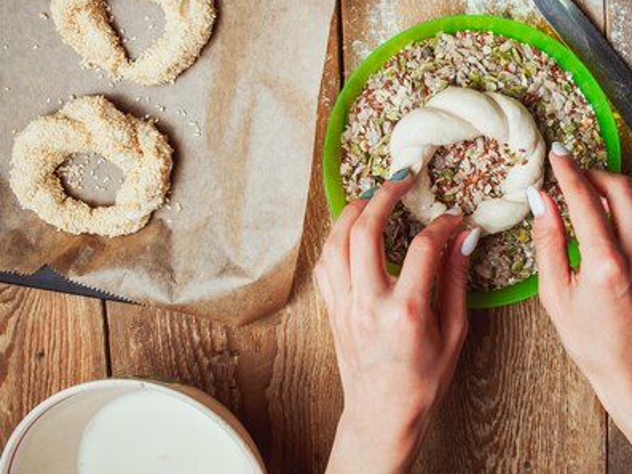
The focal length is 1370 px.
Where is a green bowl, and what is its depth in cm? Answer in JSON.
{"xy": [454, 27], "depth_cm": 88.8}
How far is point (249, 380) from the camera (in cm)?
92.7
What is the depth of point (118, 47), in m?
0.903
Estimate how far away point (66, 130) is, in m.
0.887
